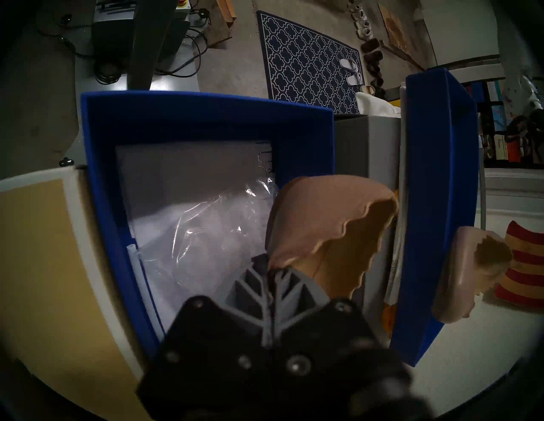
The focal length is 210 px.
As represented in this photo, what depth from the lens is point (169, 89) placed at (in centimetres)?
86.5

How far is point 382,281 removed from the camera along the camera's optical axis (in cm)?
20.3

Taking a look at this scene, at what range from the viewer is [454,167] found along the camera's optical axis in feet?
0.837

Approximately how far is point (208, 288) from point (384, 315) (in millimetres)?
198

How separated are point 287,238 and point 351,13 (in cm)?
270.7

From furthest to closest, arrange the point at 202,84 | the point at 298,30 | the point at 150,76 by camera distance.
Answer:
the point at 298,30 > the point at 202,84 > the point at 150,76

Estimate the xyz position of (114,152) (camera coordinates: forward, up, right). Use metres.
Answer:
(0.137, 0.039, -0.112)

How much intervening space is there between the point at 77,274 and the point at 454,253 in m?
0.247

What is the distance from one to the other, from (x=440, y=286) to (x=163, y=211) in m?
0.234

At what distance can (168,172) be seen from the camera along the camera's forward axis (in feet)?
0.543

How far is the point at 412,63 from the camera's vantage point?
2.572 metres

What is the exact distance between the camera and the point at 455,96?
0.606 ft

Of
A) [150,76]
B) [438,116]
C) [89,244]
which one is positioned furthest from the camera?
[150,76]

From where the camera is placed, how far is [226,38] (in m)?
1.007

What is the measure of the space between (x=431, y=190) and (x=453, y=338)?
0.311 m

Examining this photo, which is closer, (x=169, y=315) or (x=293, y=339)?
(x=293, y=339)

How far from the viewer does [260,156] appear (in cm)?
21.2

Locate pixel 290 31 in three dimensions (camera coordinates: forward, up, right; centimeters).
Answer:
(132.5, 125.3, 15.3)

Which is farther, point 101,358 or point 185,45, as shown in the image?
point 185,45

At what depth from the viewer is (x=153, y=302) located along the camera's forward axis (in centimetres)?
17.2

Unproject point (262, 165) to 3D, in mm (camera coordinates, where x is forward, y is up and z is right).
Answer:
(214, 43, -7)

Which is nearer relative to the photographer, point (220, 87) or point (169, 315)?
point (169, 315)

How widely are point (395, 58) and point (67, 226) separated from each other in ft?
10.959
